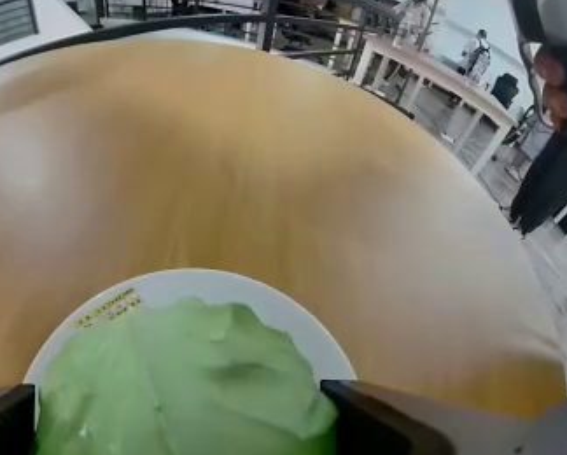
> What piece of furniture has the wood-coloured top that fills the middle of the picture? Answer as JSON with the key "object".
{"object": "table"}
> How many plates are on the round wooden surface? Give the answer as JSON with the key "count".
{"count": 1}
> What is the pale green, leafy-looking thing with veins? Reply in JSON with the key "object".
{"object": "cabbage leaf"}
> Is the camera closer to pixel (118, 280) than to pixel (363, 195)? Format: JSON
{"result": true}
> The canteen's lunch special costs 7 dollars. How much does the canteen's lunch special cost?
7 dollars
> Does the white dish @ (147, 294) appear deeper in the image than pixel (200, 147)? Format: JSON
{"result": false}
